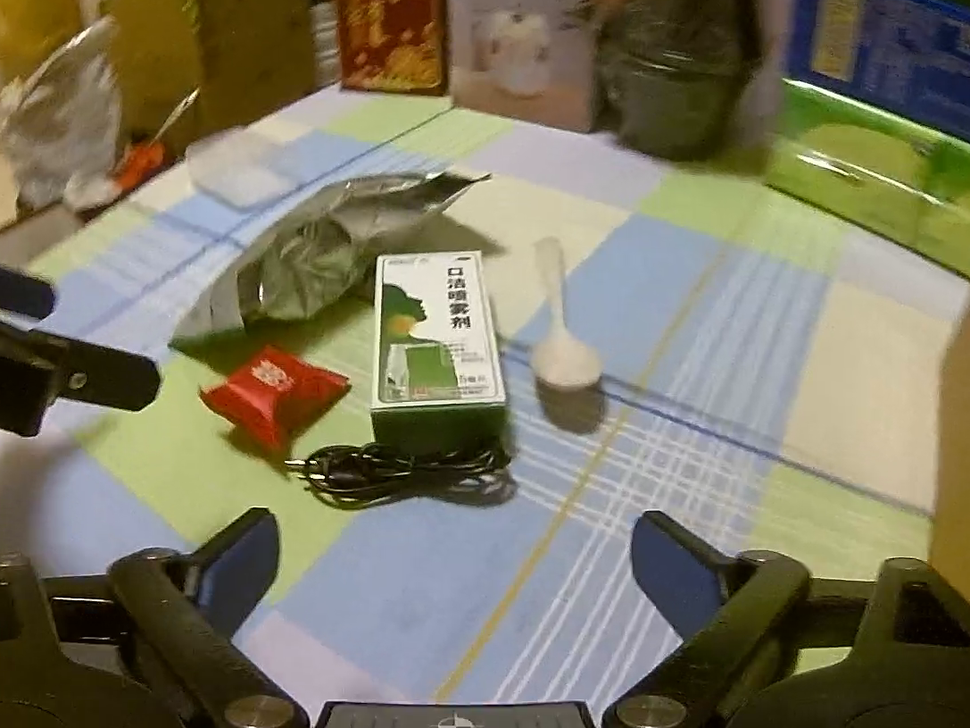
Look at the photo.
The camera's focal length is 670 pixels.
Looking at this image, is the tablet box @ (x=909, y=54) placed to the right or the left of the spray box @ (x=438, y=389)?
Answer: right
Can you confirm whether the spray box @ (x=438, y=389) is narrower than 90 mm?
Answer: yes
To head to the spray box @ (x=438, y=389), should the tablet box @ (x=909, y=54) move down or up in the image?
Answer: down
